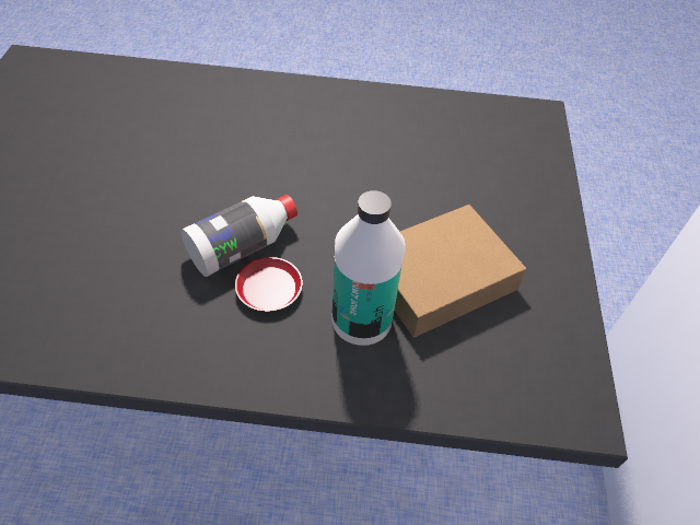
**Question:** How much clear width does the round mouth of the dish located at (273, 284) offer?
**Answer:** 0.075 m.

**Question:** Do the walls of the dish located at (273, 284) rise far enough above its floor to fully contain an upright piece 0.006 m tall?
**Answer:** Yes.

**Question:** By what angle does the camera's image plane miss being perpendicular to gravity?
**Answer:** 38°.

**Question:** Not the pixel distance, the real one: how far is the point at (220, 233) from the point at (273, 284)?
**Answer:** 0.088 m.

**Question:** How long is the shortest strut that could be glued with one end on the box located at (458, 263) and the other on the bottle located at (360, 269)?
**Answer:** 0.005 m.

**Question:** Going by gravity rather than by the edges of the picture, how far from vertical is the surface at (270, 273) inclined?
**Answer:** 90°.

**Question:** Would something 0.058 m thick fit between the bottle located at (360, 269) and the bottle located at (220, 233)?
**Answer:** Yes.

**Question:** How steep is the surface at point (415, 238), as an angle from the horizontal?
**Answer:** 0°.

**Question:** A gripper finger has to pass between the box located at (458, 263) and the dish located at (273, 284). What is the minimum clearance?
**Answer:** 0.080 m.

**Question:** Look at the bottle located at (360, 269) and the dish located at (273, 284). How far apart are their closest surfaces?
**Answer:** 0.042 m.

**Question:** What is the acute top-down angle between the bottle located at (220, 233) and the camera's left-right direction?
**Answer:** 37°.

